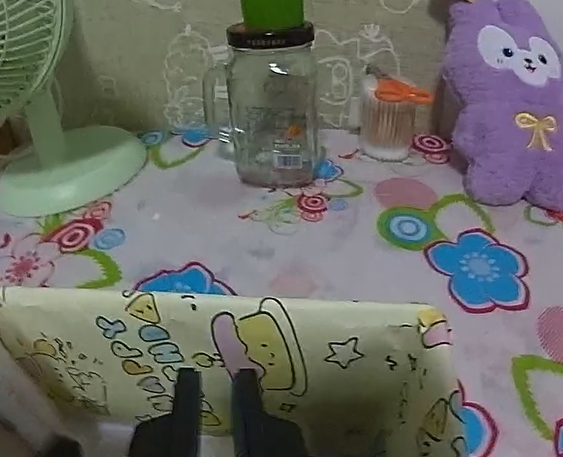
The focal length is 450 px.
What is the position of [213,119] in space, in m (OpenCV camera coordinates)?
(-0.078, -0.129, 0.513)

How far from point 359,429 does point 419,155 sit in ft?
1.094

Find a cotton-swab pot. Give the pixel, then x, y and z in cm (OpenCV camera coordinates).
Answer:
(387,128), at (10.4, -9.7, 41.9)

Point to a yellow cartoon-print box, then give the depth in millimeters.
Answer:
(201, 314), 149 millimeters

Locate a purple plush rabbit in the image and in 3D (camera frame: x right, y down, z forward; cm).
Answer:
[518, 99], at (21.1, -11.6, 34.5)

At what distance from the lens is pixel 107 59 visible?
47.5 centimetres

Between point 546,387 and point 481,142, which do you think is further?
point 481,142

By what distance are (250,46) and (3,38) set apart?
0.614 feet

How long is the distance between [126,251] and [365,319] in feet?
0.778

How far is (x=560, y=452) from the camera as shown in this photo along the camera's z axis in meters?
0.185

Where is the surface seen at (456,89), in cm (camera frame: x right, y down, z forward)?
(17.0, -13.3, 39.1)

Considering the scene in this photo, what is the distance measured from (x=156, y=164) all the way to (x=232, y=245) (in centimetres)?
16.5

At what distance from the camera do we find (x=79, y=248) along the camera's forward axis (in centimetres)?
33.8

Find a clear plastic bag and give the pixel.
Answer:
[14, 405]

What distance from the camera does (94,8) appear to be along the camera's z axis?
1.434ft

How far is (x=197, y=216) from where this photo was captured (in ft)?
1.207

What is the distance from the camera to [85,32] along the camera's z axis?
454mm

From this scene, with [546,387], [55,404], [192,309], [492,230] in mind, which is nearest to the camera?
[192,309]

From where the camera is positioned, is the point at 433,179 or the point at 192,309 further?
the point at 433,179

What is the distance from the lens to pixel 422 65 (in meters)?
0.457

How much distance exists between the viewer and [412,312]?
14.5 centimetres
